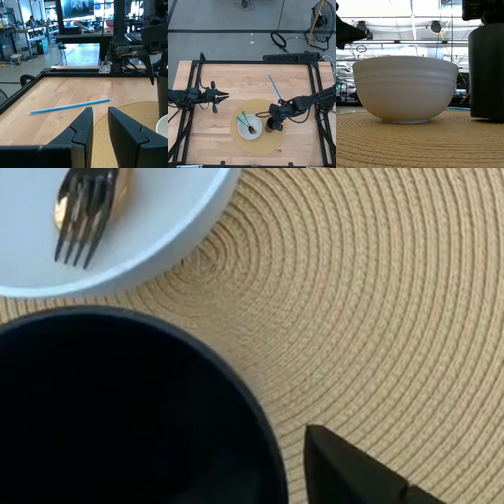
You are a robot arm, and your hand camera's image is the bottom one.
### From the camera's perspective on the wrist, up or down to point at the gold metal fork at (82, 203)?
up

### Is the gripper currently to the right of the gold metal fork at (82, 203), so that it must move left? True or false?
true

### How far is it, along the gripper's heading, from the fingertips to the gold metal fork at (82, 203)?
0.129 metres

